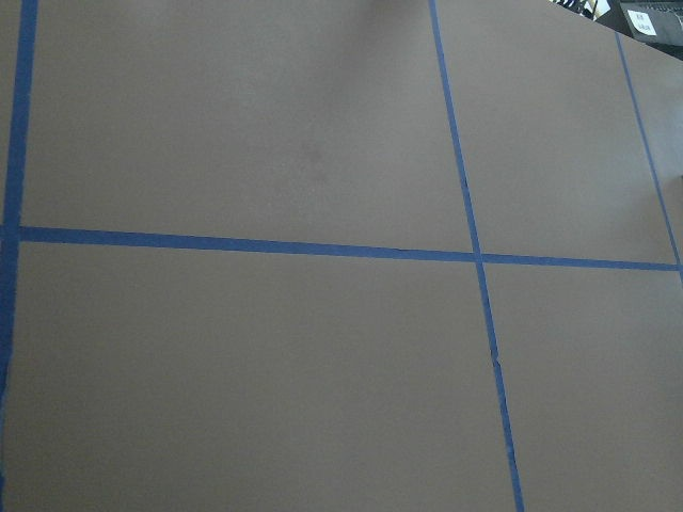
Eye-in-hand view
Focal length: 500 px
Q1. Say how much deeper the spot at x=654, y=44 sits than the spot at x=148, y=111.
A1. 0.591 metres.

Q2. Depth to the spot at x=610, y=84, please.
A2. Estimated at 0.750 metres.

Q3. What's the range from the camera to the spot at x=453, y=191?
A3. Estimated at 0.517 metres.

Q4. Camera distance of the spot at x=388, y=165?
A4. Close to 0.483 metres.

